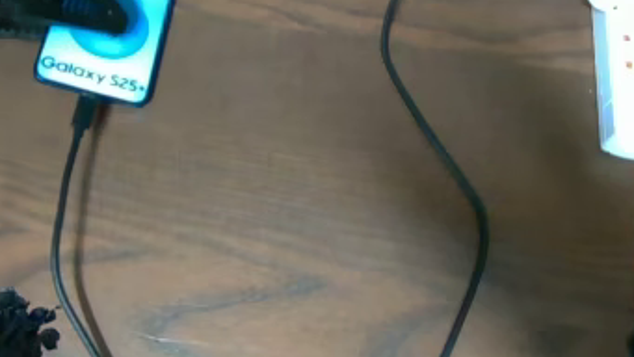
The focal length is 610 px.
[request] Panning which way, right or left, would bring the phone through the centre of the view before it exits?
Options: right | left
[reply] left
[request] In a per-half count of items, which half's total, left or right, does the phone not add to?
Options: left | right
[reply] right
